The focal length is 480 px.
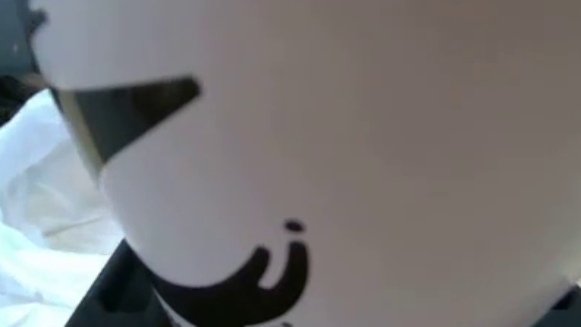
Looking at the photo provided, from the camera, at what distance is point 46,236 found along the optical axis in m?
0.454

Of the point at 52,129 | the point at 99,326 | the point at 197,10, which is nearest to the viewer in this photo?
the point at 197,10

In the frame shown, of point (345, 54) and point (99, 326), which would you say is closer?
point (345, 54)

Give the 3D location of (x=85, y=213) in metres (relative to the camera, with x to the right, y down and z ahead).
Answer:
(-0.213, 0.052, 0.494)

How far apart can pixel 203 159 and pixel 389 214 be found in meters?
0.020

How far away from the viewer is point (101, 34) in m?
0.045

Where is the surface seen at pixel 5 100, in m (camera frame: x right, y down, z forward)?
(-0.504, -0.111, 0.843)

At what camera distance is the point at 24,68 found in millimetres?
663

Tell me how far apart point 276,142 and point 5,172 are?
0.453m

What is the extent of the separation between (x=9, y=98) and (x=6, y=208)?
1.676ft

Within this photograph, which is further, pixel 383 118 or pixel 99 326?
pixel 99 326

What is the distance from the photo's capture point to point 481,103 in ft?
0.143

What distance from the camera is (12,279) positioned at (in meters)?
0.340

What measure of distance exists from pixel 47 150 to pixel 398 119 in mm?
496

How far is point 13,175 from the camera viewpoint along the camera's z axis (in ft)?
1.422

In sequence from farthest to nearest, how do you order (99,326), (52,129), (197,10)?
(52,129) → (99,326) → (197,10)

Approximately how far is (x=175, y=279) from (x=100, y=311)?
0.024 meters

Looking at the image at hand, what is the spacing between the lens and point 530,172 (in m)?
0.047

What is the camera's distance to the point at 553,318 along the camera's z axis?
7.8 cm

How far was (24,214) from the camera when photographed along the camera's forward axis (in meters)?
0.442

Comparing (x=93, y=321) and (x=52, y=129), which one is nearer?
(x=93, y=321)

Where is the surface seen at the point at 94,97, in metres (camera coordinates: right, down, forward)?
(-0.020, -0.007, 0.049)
